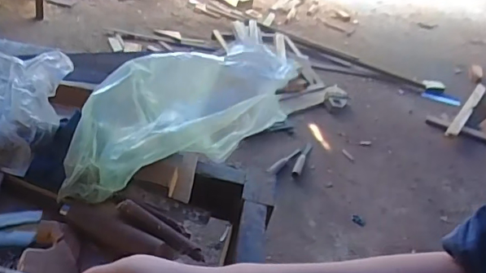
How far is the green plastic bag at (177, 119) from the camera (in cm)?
61.3
